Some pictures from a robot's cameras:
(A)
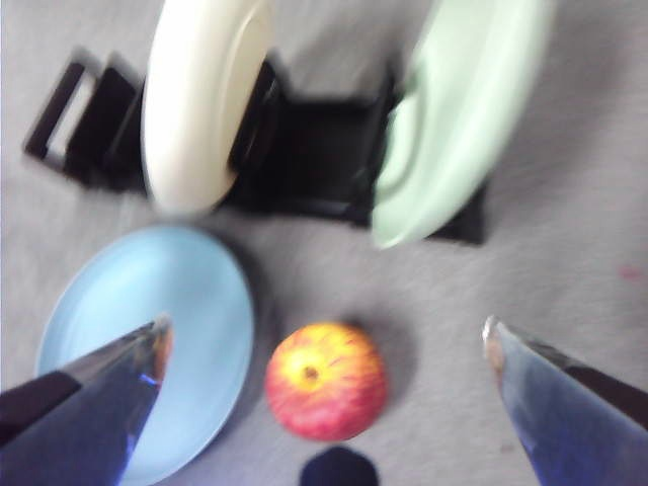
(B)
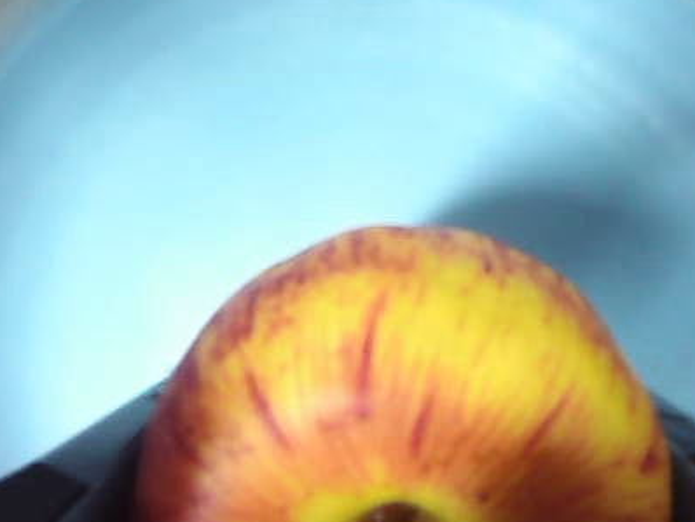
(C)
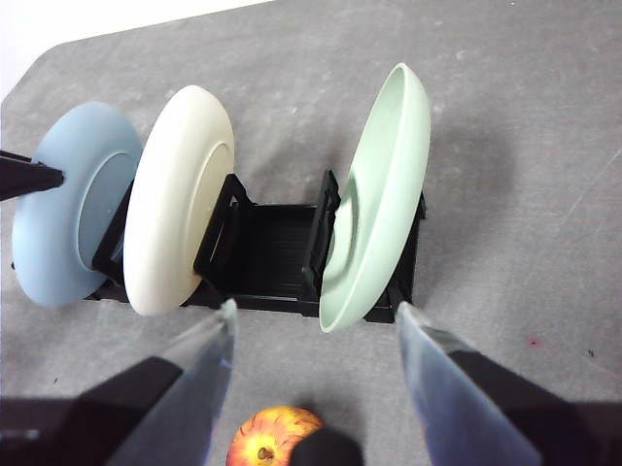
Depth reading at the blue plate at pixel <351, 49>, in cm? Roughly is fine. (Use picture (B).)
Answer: 17
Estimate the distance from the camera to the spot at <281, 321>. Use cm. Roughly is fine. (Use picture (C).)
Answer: 41
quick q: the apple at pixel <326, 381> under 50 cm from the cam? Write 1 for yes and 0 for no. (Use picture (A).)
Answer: 1
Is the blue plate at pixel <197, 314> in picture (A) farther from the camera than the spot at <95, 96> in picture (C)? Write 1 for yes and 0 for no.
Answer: 0
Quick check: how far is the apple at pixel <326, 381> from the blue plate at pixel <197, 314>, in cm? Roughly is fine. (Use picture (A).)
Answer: 16
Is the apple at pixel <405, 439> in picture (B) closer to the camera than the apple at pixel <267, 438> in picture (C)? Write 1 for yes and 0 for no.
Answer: 1
